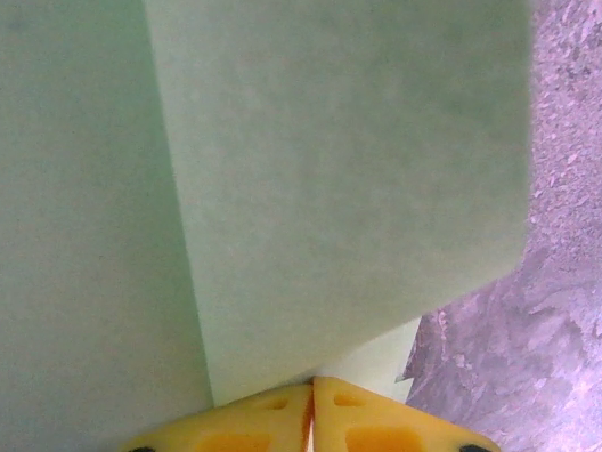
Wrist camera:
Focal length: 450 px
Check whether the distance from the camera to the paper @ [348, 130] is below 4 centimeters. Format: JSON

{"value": false}

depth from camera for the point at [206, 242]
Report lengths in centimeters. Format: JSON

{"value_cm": 6}

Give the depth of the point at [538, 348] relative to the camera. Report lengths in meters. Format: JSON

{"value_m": 0.17}

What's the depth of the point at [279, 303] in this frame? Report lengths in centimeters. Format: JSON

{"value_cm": 7}

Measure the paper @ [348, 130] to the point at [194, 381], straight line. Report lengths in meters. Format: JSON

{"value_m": 0.05}

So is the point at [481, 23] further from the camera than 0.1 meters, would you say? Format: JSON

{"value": false}

